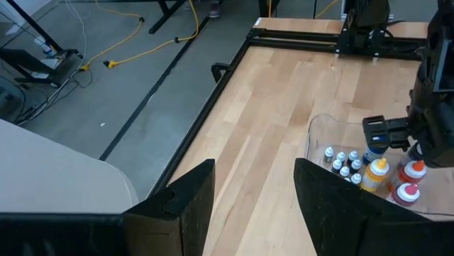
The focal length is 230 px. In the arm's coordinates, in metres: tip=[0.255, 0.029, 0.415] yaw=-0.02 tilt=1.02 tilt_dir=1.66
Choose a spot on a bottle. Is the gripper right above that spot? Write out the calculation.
Bottle: at (377, 169)
Going straight down, the gripper lands: below the image
Offset right in the image ≈ 0.210 m
Offset up in the image ≈ 0.152 m
Image right, in the arm's axes = (cos(yaw), sin(yaw)) = (cos(-0.02), sin(-0.02)) = (1.000, -0.020)
Image up, in the arm's axes = (-sin(yaw), cos(yaw)) = (0.020, 1.000)
Move = offset right × image right + offset up × image up = 0.210 × (1.000, -0.020) + 0.152 × (0.020, 1.000) = (0.213, 0.148) m
Goal = tip + move = (0.255, 0.029) + (0.213, 0.148) = (0.468, 0.177) m
Distance to move = √(0.213² + 0.148²) = 0.259 m
Lined up (within 0.02 m)? 0.259 ≥ 0.02, so no
